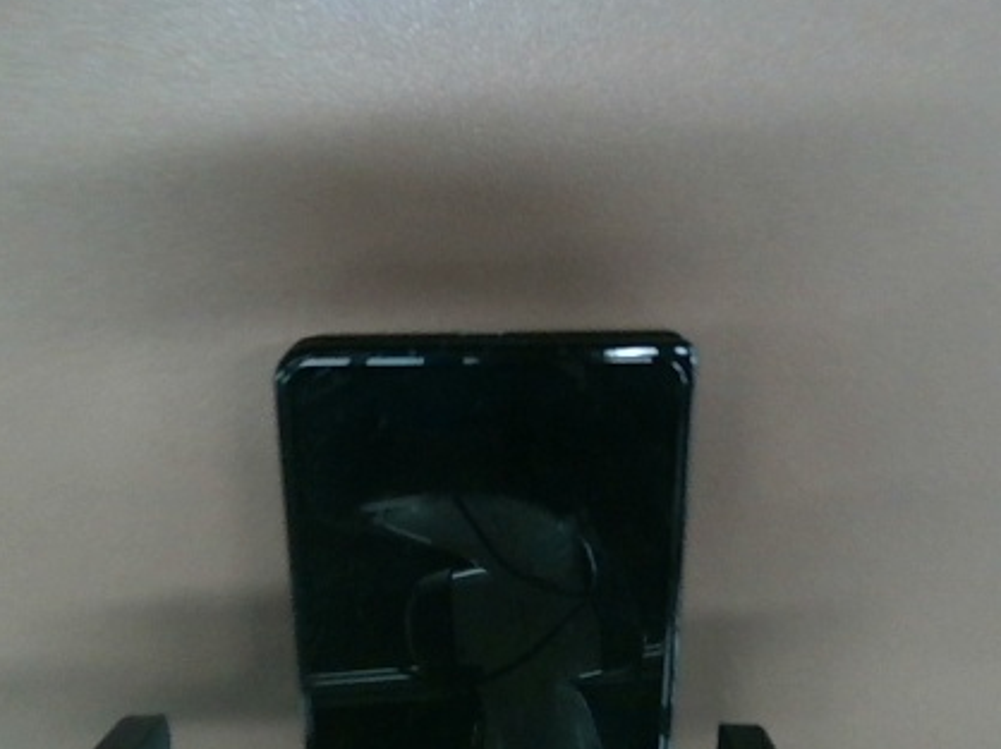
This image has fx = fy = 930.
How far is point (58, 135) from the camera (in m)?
0.149
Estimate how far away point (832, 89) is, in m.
0.154
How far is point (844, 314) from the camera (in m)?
0.166
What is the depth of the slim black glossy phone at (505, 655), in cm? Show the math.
Actual size ≈ 6.7 cm
Edges: (298, 655), (674, 655)
Size in pixels = 674 - 298 = 376 px
Depth = focal length * actual size / size in pixels = 930 * 6.7 / 376 = 16.6 cm
